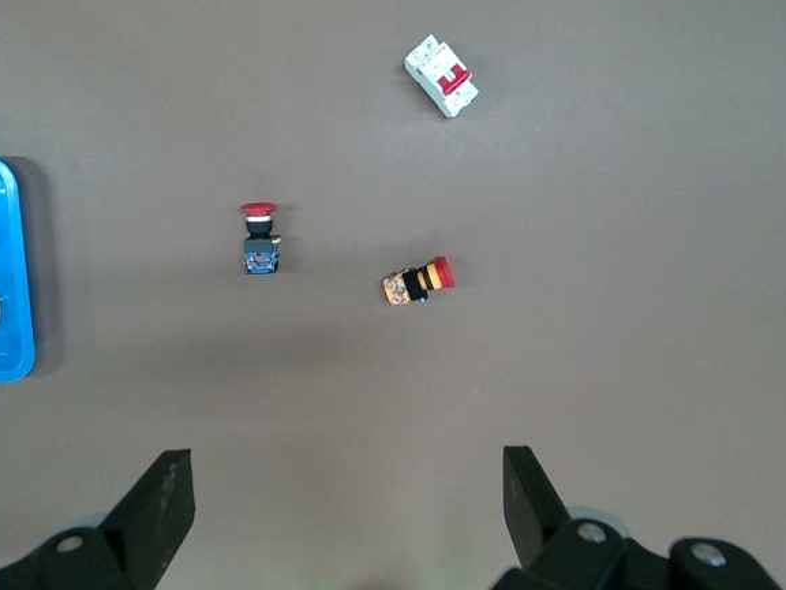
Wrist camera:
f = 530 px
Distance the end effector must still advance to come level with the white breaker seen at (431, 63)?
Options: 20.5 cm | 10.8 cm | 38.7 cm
38.7 cm
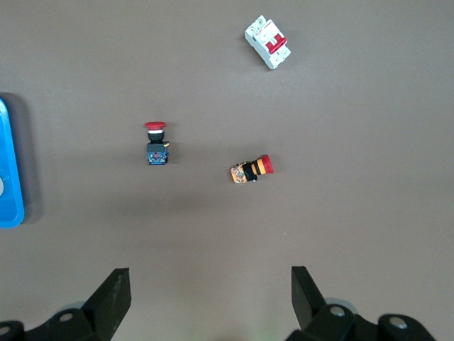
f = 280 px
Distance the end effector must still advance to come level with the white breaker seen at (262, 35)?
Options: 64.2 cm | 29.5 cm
29.5 cm
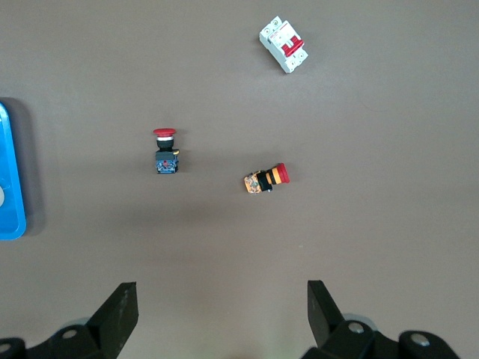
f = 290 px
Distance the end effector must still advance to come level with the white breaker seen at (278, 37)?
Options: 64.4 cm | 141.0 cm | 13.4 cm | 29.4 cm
29.4 cm
